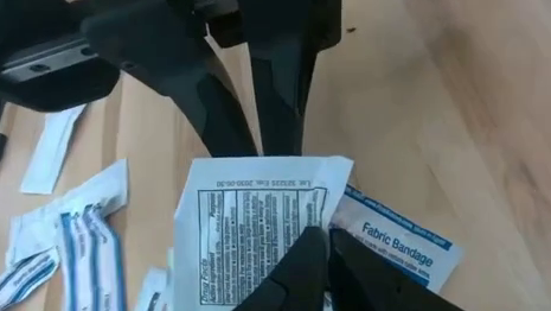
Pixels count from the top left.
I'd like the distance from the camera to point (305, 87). Its depth is about 5.0 inches.
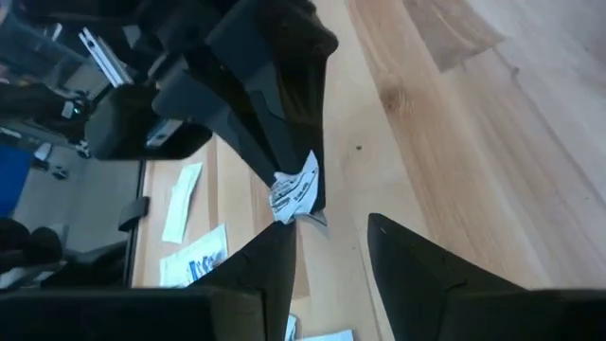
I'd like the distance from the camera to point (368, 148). Its depth is about 8.6 inches.
